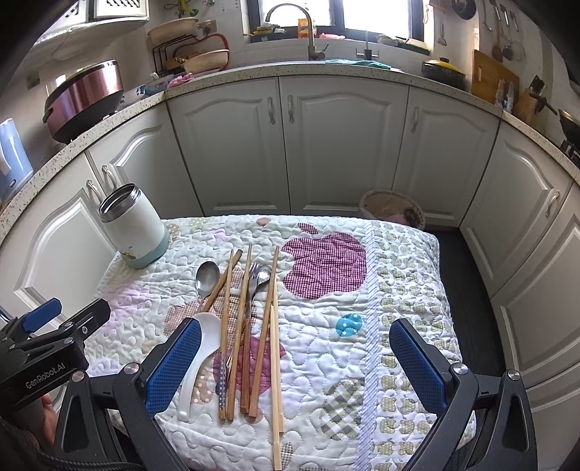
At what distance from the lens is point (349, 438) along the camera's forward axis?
0.171 metres

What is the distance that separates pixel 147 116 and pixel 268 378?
86.8 centimetres

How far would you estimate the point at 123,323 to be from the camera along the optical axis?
0.881 feet

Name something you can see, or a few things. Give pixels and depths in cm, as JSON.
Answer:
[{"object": "quilted bench", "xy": [399, 261], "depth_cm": 31.6}]

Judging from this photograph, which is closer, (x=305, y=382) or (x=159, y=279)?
(x=305, y=382)

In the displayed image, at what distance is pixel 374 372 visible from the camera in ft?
0.717

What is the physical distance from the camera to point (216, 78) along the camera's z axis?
0.556m

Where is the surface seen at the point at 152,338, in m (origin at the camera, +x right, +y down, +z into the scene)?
(-0.195, 0.114, 0.254)

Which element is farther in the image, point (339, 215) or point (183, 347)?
point (339, 215)

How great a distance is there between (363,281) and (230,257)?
0.656ft

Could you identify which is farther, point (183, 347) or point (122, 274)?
point (122, 274)

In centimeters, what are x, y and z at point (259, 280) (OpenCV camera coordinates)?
(-4.6, 3.2, 31.1)

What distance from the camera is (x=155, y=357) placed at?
74 mm

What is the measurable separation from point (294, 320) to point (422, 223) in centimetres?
71.0

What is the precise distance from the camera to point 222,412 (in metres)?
0.195

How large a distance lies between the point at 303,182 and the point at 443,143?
2.083 ft

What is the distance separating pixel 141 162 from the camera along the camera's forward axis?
59.5cm

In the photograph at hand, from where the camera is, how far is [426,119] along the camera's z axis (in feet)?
1.988
